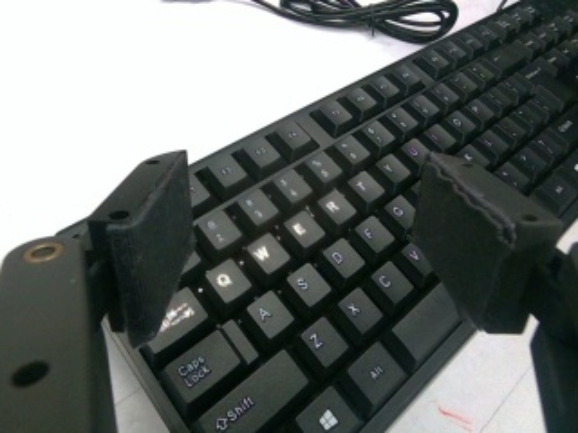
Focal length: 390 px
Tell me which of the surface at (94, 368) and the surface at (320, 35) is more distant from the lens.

Looks like the surface at (320, 35).

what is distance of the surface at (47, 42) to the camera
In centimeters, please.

Approximately 22.0 centimeters.

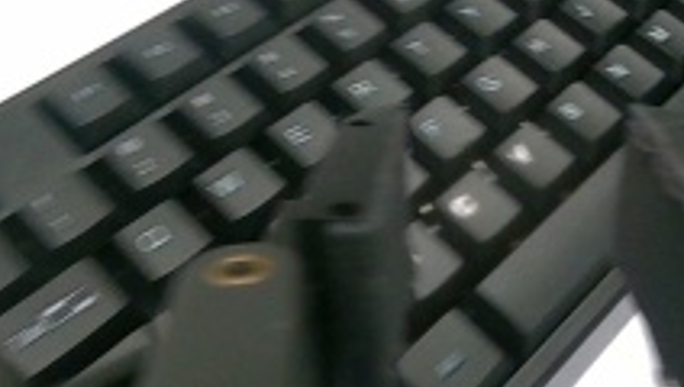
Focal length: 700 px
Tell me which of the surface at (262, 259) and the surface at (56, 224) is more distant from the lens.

Looks like the surface at (56, 224).

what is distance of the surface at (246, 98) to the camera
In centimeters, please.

Approximately 16.5 centimeters.

